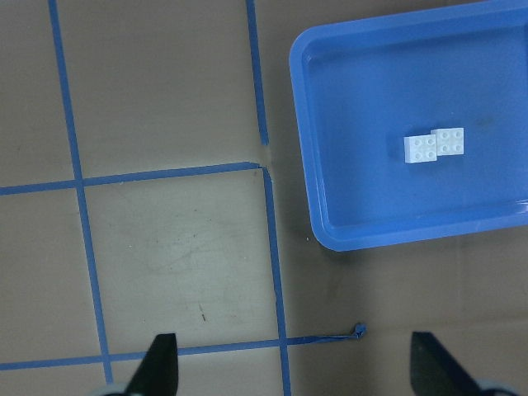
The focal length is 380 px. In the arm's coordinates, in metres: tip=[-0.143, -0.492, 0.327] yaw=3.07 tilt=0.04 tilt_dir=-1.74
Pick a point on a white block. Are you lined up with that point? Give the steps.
White block: at (421, 148)
Spot straight below the gripper: (277, 225)
Gap right in the picture: about 0.175 m
Gap up in the picture: about 0.094 m
Picture right, in the arm's axes = (cos(yaw), sin(yaw)) = (cos(3.07), sin(3.07)) = (-0.997, 0.072)
Picture up, in the arm's axes = (-sin(yaw), cos(yaw)) = (-0.072, -0.997)
Move = gap right * picture right + gap up * picture up = 0.175 * (-0.997, 0.072) + 0.094 * (-0.072, -0.997) = (-0.181, -0.081) m
Target = tip + move = (-0.143, -0.492) + (-0.181, -0.081) = (-0.324, -0.573) m
Length of the move = sqrt((-0.181)^2 + (-0.081)^2) = 0.198 m
Lined up (within 0.02 m)? 0.198 >= 0.02, so no
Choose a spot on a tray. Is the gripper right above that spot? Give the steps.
Tray: at (376, 82)
Spot straight below the gripper: (277, 225)
Gap right in the picture: about 0.126 m
Gap up in the picture: about 0.177 m
Picture right, in the arm's axes = (cos(yaw), sin(yaw)) = (cos(3.07), sin(3.07)) = (-0.997, 0.072)
Picture up, in the arm's axes = (-sin(yaw), cos(yaw)) = (-0.072, -0.997)
Move = gap right * picture right + gap up * picture up = 0.126 * (-0.997, 0.072) + 0.177 * (-0.072, -0.997) = (-0.138, -0.167) m
Target = tip + move = (-0.143, -0.492) + (-0.138, -0.167) = (-0.281, -0.659) m
Length of the move = sqrt((-0.138)^2 + (-0.167)^2) = 0.217 m
Lined up (within 0.02 m)? 0.217 >= 0.02, so no
